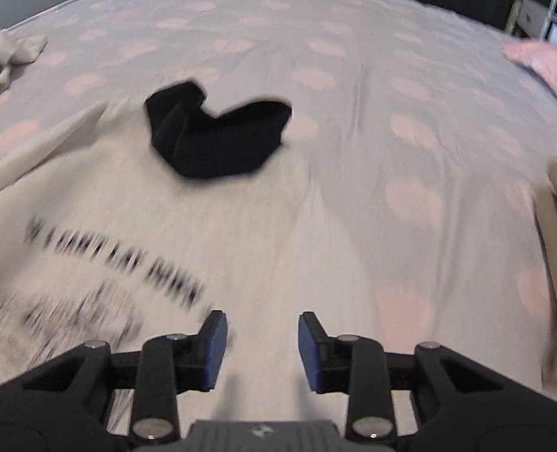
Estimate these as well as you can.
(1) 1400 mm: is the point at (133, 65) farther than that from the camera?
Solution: nope
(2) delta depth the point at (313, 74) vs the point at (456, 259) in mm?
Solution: approximately 226 mm
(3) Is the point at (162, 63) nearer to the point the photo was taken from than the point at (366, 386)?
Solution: nope
